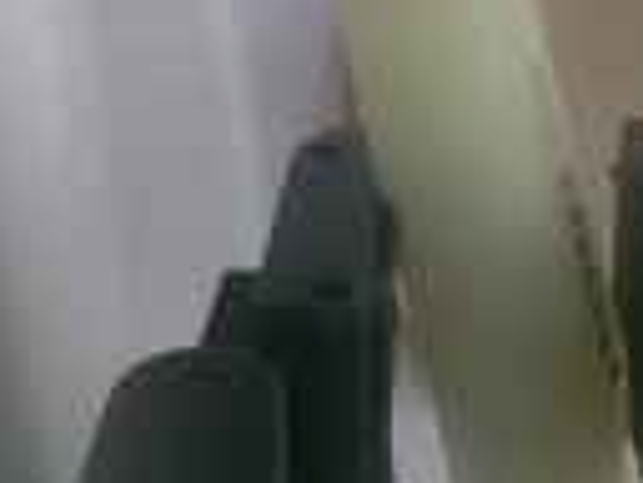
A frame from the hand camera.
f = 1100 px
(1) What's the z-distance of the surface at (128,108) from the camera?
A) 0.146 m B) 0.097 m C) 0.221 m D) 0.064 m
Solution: A)
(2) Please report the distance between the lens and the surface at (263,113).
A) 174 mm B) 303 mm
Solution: A)
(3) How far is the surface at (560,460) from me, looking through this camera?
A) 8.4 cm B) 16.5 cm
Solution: A)
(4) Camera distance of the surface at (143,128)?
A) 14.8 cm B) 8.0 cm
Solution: A)
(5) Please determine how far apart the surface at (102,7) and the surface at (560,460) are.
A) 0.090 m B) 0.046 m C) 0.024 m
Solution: A)
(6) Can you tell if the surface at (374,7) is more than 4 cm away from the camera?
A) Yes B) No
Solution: A)
